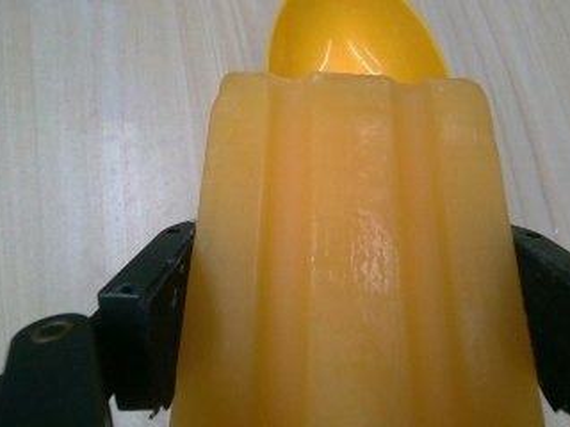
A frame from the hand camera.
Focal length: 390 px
Question: Report the depth difference of the point at [357, 41] with respect to the spot at pixel [250, 262]. Measure in millimetres. Just the number.
Answer: 96

Question: In terms of distance to the camera, which is greater: the spot at pixel [187, 82] or the spot at pixel [383, 299]?
Answer: spot at pixel [187, 82]

Question: Give an estimate of the distance between the spot at pixel [187, 82] and the point at [357, 41]. Measure in millimetres. Just the number.
Answer: 101

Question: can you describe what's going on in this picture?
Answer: a big orange-yellow piece with long grooves fills the middle of the view, with black gripper parts on either side of it. behind it is a shiny, rounded yellow plastic thing, and the surface underneath is pale with a wood grain.

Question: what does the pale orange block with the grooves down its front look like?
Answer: an ice pop

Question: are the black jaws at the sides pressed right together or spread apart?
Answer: they're spread apart.

